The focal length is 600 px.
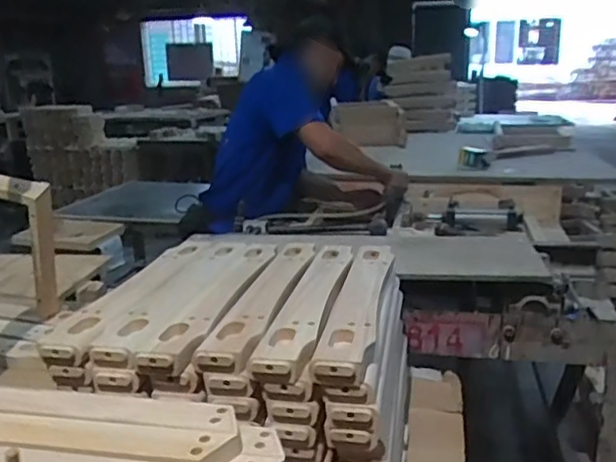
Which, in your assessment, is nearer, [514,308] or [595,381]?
[514,308]

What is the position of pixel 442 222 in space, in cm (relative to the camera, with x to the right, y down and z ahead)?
(48.7, -3.0, 217.1)

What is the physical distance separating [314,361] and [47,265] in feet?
2.909

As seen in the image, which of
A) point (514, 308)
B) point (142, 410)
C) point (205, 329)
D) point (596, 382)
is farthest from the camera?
point (596, 382)

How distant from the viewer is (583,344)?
4.160 ft

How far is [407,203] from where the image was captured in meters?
2.199

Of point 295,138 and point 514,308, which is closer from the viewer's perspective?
point 514,308

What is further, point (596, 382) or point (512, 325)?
point (596, 382)

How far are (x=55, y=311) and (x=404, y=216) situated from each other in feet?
4.096

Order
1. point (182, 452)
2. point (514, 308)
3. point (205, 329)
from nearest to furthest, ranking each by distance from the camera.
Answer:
point (182, 452) → point (205, 329) → point (514, 308)

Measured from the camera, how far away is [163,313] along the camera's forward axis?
88.1 cm

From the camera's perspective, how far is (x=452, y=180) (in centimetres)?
239.6

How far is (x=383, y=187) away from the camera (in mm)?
2071

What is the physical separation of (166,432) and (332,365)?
9.29 inches

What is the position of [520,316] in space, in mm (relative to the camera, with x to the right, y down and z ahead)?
(449, 180, 1265)

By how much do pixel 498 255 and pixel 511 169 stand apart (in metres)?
1.217

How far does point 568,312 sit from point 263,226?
0.905m

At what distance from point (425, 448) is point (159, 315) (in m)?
0.585

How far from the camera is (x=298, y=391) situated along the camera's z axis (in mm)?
732

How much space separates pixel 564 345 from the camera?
4.179 feet

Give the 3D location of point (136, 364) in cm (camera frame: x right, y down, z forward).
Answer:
(-21.9, 17.1, 76.6)

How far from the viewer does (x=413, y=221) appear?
219.9 cm

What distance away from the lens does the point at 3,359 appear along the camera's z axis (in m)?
1.190
